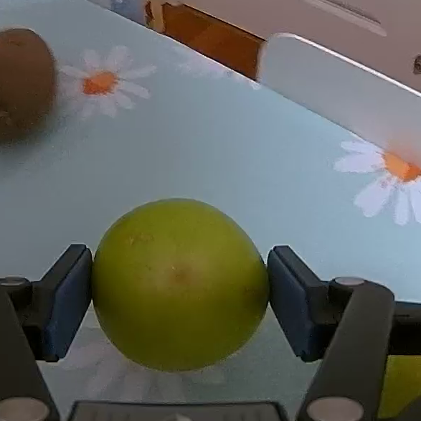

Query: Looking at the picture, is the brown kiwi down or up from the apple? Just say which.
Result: up
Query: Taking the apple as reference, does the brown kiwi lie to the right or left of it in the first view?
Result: left
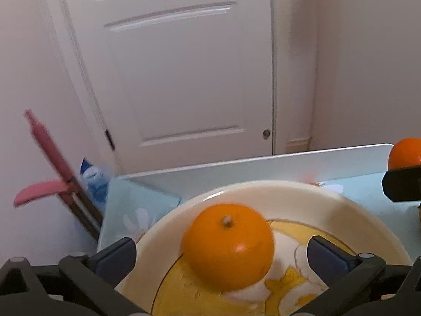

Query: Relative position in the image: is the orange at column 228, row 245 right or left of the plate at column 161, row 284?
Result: right
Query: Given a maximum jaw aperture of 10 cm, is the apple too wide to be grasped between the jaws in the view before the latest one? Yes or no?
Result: no
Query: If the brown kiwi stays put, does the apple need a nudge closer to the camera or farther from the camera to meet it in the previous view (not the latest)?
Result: farther
